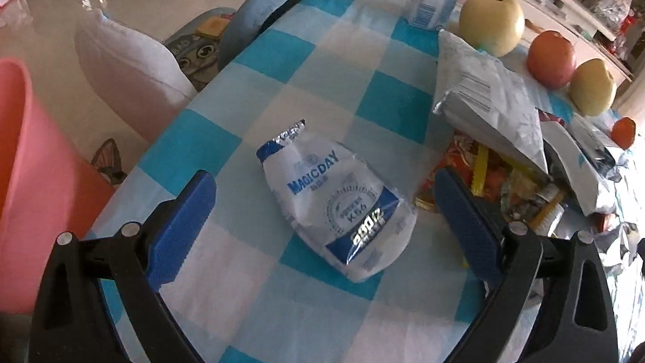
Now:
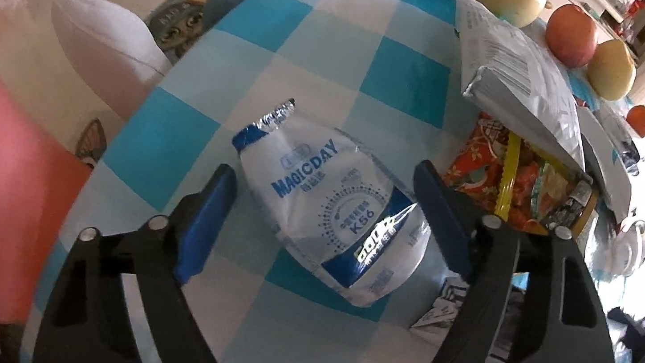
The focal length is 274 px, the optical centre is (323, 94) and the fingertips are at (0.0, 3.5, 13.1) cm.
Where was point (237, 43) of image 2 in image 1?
[253, 75]
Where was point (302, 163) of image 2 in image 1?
[311, 169]
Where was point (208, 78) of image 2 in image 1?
[231, 102]
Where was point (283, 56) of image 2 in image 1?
[293, 85]
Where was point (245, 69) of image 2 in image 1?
[260, 95]
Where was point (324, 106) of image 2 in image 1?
[327, 125]
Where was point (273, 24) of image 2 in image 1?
[283, 59]
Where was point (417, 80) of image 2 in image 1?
[404, 106]
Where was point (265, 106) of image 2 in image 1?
[281, 125]
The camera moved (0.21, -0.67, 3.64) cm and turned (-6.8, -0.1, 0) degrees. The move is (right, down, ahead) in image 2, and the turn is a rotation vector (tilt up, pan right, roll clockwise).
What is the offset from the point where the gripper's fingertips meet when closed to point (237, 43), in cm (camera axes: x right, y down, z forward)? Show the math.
Match in image 1: (253, 75)
Lens distortion: too large to triangulate
Depth by eye: about 16.7 cm
Right of the camera: about -5.5 cm
Down from the camera: about -3.2 cm
From the fingertips = (right, down, depth) - fingertips = (-5.5, -3.2, 16.7) - (0.0, 3.5, 13.1) = (-5.5, -6.7, 3.6) cm
Between the fingers? no
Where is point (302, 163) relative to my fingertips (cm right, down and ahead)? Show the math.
Match in image 1: (311, 169)
Lens distortion: small
Without the rotation = (311, 169) rotated by (6.8, 0.1, 0) degrees = (312, 135)
Shift in y = 135 - 163 = -28 px
Pixels from centre = 135 - 94 = 41 px
Depth = (focal length * move down - pixels from centre * move ahead) / shift = (274 * (-0.67) - 41 * 3.64) / (-28) = (-183.58 - 149.24) / (-28) = -332.82 / (-28) = 11.9 cm
Right of the camera = (x - centre x) * depth / focal length = (302 - 323) * 11.9 / 274 = -0.9 cm
Down from the camera = (y - centre y) * depth / focal length = (163 - 94) * 11.9 / 274 = 3.0 cm
From the fingertips = (right, down, depth) - fingertips = (-0.9, 3.0, 11.9) - (0.0, 3.5, 13.1) = (-0.9, -0.5, -1.2) cm
Between the fingers? yes
